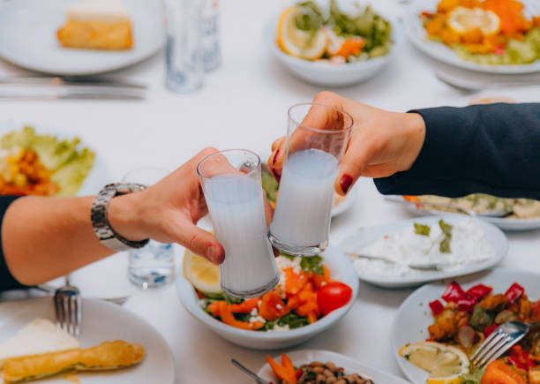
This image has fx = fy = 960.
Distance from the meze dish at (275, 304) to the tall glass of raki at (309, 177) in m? about 0.195 meters
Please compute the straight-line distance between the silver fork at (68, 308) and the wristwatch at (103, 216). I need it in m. about 0.106 meters
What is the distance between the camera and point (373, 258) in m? about 1.019 meters
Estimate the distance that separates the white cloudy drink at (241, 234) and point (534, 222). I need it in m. about 0.418 meters
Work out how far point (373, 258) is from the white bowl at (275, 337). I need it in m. about 0.170 meters
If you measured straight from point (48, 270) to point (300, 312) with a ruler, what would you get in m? about 0.256 meters
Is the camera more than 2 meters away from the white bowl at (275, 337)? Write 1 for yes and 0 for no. 0
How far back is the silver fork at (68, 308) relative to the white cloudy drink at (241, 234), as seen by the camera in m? about 0.145 meters
